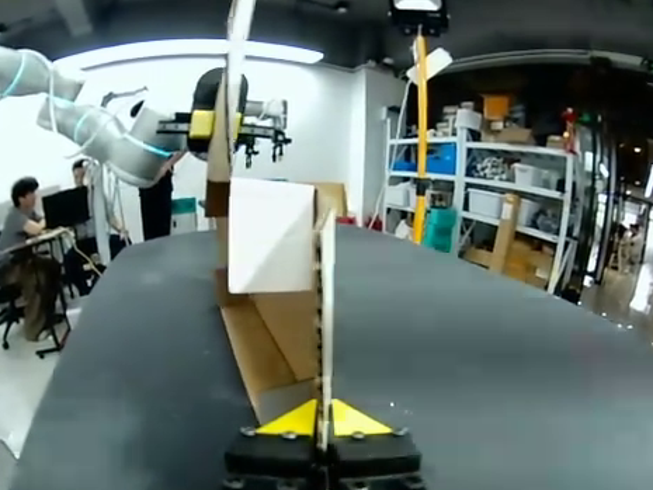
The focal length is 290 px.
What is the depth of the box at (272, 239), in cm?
11.8
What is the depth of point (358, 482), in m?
0.065
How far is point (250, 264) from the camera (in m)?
0.113
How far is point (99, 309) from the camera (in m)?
0.303
